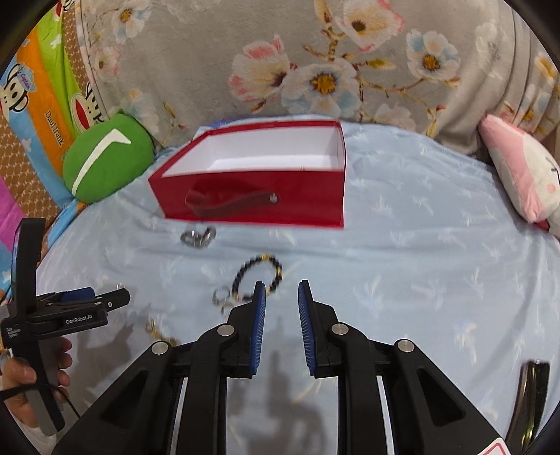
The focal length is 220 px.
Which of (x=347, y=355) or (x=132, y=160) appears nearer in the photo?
(x=347, y=355)

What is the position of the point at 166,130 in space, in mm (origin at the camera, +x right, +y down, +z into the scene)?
(-391, -356, 601)

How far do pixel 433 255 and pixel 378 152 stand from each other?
298mm

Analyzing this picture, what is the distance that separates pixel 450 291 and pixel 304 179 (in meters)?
0.236

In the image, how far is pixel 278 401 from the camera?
150mm

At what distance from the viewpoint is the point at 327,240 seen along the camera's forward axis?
0.288 metres

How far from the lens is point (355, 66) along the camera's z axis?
40.1 centimetres

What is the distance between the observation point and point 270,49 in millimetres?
392

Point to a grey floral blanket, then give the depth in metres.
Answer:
(315, 53), 0.389 metres

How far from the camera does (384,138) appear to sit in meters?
0.458

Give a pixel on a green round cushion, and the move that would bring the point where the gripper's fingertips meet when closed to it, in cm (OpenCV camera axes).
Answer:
(105, 158), offset (-56.5, -28.5, 36.3)

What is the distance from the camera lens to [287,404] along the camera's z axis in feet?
0.484

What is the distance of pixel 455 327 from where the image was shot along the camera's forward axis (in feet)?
0.547

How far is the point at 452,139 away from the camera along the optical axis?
439mm

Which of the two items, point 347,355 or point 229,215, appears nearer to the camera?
point 347,355

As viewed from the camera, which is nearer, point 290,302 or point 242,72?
point 290,302

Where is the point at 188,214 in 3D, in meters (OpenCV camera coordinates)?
(-0.162, -0.037, 0.353)

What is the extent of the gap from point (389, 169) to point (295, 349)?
40.2 cm

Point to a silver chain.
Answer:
[198, 236]

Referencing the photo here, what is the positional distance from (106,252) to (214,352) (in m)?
0.416
